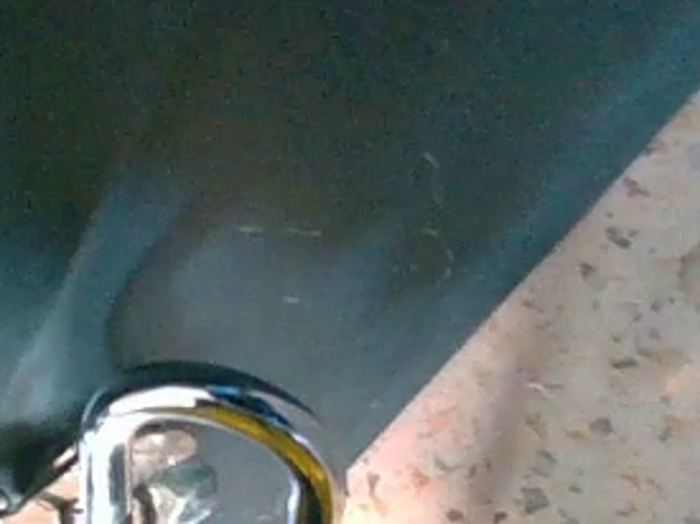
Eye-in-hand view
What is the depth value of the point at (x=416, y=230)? 0.081m.
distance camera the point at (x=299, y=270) I'd estimate 0.075m.
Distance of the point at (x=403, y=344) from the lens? About 0.100m from the camera.
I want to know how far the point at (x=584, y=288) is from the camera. Maybe 0.103m.
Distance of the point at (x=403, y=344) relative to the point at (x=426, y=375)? Around 0.014m, point to point.
